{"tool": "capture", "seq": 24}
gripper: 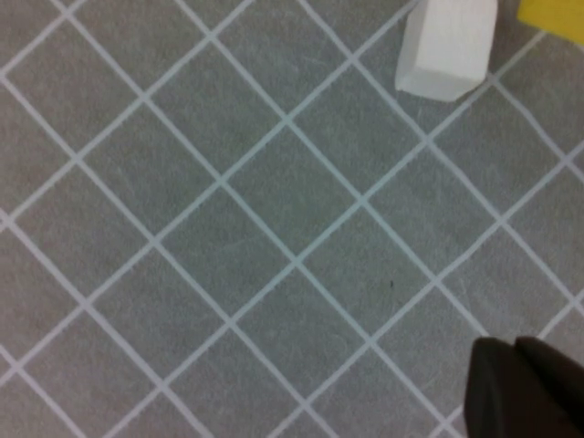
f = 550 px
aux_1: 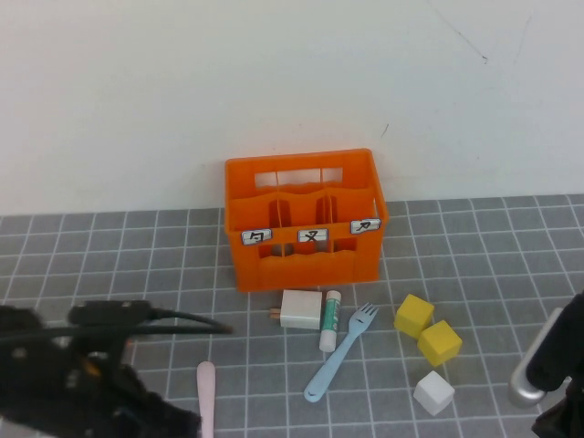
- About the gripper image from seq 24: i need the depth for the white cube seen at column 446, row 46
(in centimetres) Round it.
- The depth is 21 centimeters.
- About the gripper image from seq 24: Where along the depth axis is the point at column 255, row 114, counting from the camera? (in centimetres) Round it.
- The point at column 255, row 114 sits about 24 centimeters away.
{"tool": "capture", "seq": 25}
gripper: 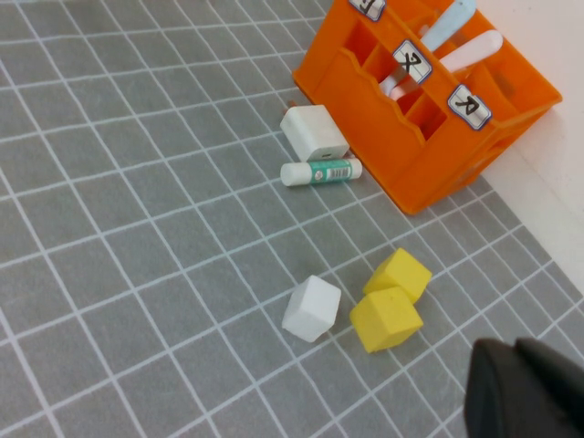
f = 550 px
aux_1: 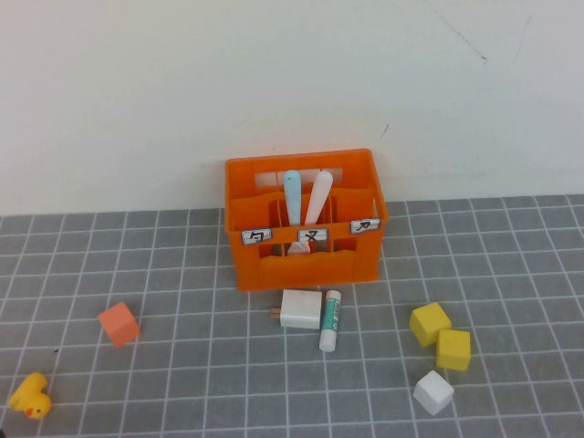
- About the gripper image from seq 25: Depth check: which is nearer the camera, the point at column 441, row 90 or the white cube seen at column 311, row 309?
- Looks like the white cube seen at column 311, row 309.
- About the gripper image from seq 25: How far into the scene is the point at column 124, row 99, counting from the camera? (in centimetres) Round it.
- I'd estimate 46 centimeters.
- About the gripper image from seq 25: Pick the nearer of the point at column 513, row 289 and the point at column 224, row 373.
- the point at column 224, row 373
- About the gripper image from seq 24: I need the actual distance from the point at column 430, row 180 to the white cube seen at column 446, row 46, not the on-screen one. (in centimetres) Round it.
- My estimate is 6 centimeters.
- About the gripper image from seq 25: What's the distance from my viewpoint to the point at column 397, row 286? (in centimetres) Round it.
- About 43 centimeters.
